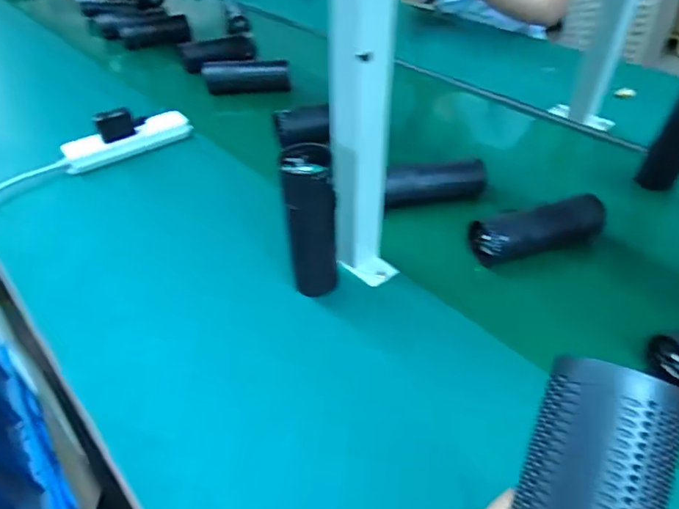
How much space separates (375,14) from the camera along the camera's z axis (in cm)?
40.2

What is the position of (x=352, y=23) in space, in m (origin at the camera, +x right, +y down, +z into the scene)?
(0.011, -0.187, 0.401)

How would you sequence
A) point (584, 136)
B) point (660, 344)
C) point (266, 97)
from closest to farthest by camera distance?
1. point (660, 344)
2. point (584, 136)
3. point (266, 97)

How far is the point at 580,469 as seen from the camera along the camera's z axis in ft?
0.632

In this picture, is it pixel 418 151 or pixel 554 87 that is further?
pixel 418 151

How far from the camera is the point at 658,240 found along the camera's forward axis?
73.3cm

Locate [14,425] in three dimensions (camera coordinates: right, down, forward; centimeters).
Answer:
(-50.0, 26.3, 75.5)

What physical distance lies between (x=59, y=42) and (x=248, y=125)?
2.101ft

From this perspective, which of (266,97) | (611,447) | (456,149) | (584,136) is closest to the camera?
(611,447)

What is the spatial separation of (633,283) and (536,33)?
0.926m

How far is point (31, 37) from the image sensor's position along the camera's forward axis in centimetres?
127.0

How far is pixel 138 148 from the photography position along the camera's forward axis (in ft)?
2.505

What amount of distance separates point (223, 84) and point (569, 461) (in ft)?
2.993

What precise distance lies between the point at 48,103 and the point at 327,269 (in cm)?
85.5

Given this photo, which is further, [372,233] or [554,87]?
[554,87]

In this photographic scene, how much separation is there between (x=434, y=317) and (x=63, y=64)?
1.111m

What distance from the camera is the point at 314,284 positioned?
540 mm

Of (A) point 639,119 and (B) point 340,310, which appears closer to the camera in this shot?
(B) point 340,310

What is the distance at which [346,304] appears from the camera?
0.563 metres

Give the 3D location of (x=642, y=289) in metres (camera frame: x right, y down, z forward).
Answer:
(0.354, 0.041, 0.580)

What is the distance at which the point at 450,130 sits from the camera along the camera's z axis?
4.775ft

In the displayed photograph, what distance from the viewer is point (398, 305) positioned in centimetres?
56.4

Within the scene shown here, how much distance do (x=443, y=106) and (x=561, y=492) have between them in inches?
52.59
